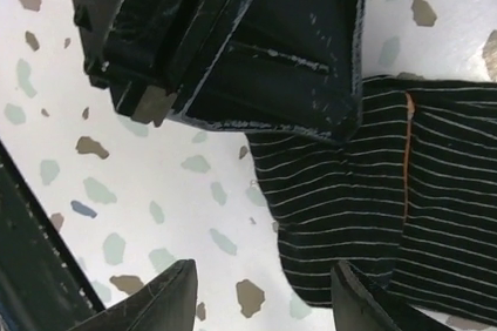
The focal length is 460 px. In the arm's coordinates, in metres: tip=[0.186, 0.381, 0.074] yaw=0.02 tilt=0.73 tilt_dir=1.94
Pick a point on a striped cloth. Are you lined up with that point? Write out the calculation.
Striped cloth: at (495, 221)
Going straight down, the gripper lands at: (295, 235)
Gap right in the image ≈ 0.077 m
Gap up in the image ≈ 0.009 m
Image right, in the arm's axes = (cos(yaw), sin(yaw)) = (cos(0.02), sin(0.02)) = (1.000, 0.020)
Image up, in the arm's axes = (-sin(yaw), cos(yaw)) = (-0.020, 1.000)
Move = gap right × image right + gap up × image up = 0.077 × (1.000, 0.020) + 0.009 × (-0.020, 1.000) = (0.077, 0.011) m
Goal = tip + move = (0.186, 0.381) + (0.077, 0.011) = (0.263, 0.392) m
Length of the move = √(0.077² + 0.011²) = 0.078 m
Lined up (within 0.02 m)? 0.078 ≥ 0.02, so no
